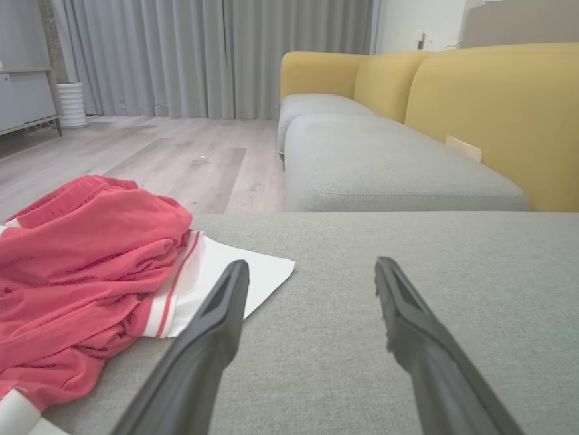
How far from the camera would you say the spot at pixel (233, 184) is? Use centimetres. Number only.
177.4

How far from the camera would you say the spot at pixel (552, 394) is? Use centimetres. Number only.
20.8

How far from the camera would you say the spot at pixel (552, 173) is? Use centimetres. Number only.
72.5

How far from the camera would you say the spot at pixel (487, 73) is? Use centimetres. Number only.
101.7

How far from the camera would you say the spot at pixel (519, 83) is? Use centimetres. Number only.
86.0

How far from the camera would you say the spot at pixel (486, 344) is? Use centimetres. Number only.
24.7

